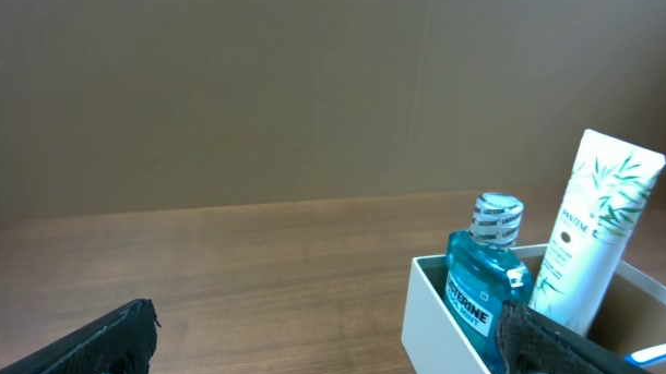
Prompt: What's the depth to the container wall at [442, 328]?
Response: About 25.7 centimeters.

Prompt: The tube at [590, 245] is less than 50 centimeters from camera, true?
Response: Yes.

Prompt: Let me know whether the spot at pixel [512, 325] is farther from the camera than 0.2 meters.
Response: No.

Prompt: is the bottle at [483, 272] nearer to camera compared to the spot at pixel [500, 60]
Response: Yes.

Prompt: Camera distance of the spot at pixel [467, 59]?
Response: Estimated at 59.3 centimeters.

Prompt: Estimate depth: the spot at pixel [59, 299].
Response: It's 40.2 centimeters away.

